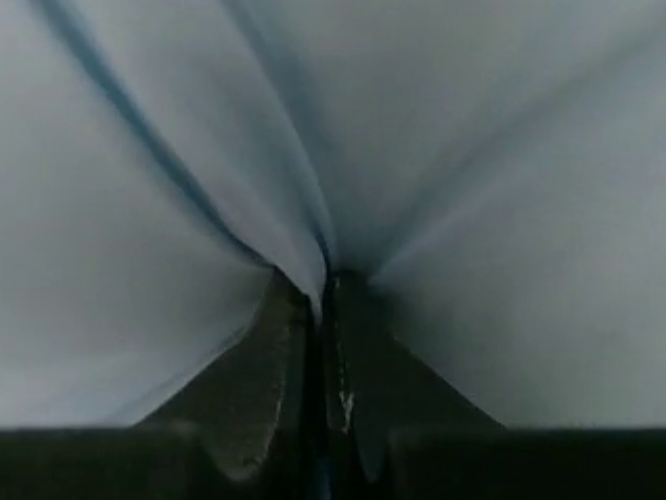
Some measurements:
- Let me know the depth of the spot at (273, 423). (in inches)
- 3.2 inches
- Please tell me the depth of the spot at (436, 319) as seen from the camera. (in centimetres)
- 14.6 centimetres
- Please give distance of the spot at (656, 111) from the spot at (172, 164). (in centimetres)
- 8.0 centimetres
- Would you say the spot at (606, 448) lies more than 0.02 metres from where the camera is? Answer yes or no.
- Yes
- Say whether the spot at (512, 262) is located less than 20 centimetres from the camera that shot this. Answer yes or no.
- Yes
